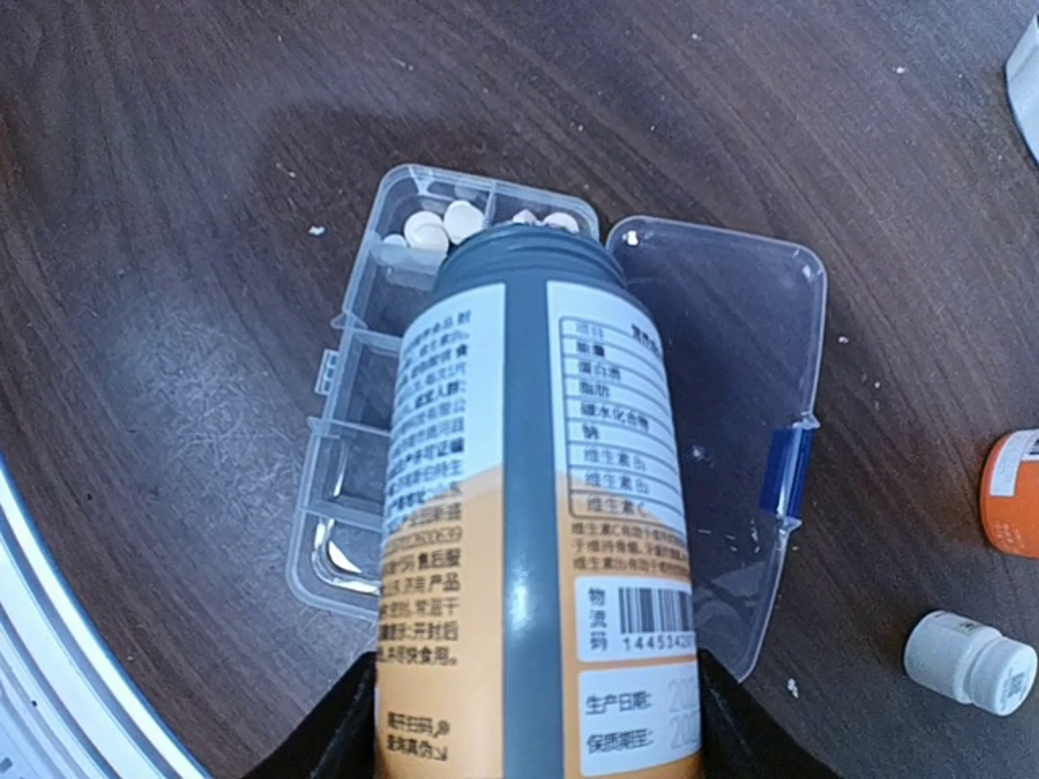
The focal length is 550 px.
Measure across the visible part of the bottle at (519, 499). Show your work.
Real size ≈ 4.6 cm
Edges: (385, 499), (682, 499)
Size in the image = 682 − 385 = 297 px
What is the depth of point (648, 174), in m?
0.17
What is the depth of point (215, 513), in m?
0.15
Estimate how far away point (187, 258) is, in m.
0.16
